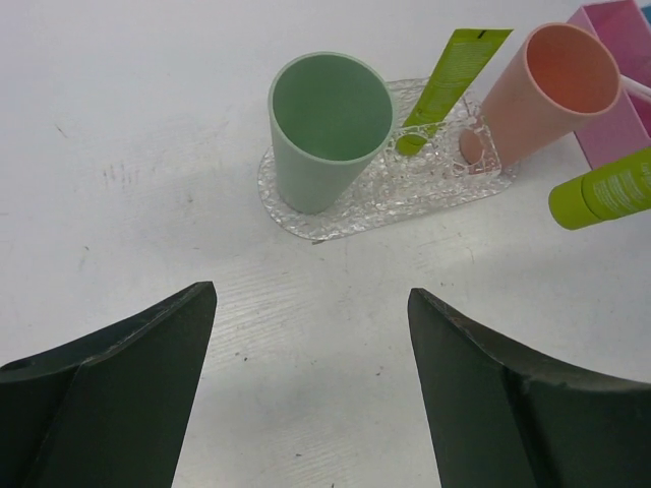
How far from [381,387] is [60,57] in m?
0.43

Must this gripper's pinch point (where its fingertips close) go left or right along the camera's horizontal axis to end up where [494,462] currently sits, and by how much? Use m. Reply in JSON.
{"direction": "right", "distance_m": 0.037}

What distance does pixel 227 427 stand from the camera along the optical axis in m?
0.33

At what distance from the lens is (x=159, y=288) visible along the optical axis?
1.128ft

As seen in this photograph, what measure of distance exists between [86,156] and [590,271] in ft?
1.70

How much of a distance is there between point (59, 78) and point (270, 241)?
25.3 cm

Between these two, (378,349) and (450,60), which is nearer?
(450,60)

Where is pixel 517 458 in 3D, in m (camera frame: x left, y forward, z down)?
(-0.032, 0.066, 0.035)

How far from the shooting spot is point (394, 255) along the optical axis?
38.9 centimetres

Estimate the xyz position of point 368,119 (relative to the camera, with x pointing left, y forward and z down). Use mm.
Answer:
(-35, 306, -99)

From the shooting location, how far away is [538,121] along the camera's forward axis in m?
0.32

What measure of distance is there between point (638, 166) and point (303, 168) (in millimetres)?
186

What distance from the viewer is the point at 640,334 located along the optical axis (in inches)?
16.33

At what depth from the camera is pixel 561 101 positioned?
36.9 centimetres

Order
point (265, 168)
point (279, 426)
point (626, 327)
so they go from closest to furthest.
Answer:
point (279, 426), point (265, 168), point (626, 327)

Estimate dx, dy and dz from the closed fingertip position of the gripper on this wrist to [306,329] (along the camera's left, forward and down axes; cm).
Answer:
(1.0, 20.7, 5.5)

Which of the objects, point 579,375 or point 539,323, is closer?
point 579,375

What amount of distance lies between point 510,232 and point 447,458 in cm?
36.4

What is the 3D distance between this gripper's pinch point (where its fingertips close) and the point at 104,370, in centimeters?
8.2

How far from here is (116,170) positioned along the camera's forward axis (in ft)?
1.19

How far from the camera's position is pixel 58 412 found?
6.4 centimetres

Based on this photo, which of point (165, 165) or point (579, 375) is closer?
point (579, 375)

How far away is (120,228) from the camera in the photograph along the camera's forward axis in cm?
35.1

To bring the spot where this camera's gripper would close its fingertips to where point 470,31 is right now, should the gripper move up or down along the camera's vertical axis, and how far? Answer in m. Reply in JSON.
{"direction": "up", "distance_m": 0.167}

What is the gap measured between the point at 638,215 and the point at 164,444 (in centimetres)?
54.0

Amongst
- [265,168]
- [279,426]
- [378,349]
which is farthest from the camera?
[265,168]

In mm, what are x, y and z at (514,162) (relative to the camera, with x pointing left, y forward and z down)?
(-193, 402, -88)
